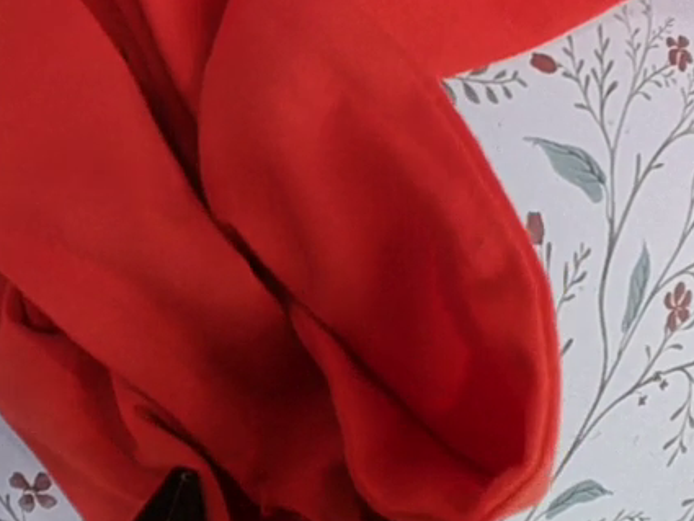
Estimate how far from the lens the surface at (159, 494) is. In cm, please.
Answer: 8cm.
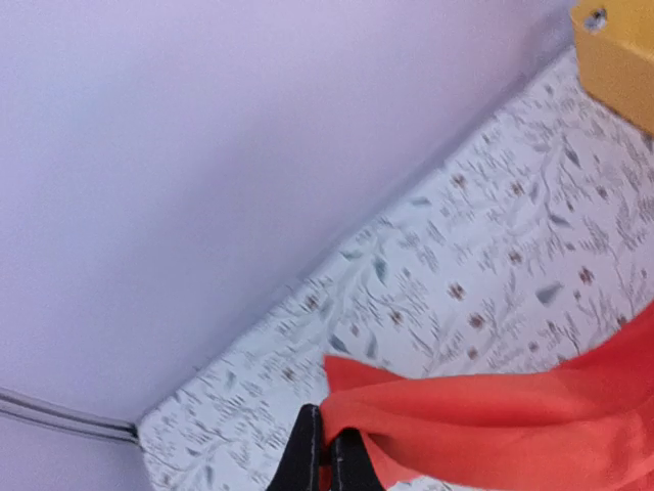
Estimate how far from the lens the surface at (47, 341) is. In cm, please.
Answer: 32cm.
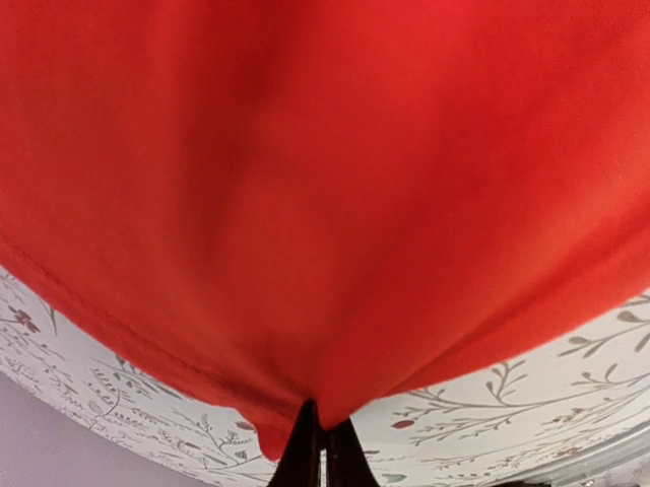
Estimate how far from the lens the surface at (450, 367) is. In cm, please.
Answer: 7cm.
